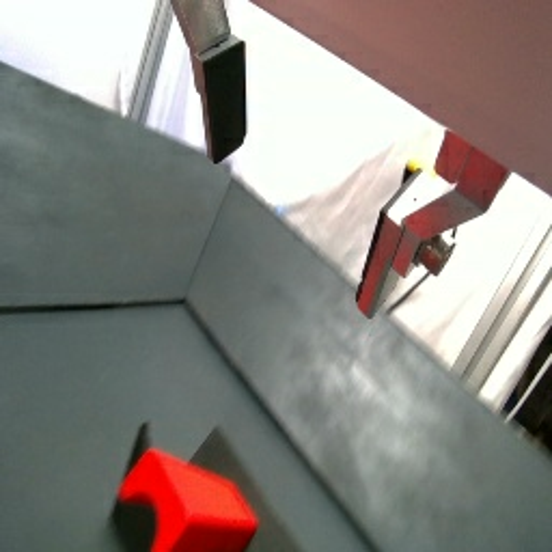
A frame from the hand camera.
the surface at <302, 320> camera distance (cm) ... 50.9
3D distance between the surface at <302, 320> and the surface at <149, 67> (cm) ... 72.9
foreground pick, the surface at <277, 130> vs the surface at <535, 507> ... surface at <535, 507>
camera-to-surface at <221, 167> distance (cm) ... 65.0
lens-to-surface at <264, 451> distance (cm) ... 40.3
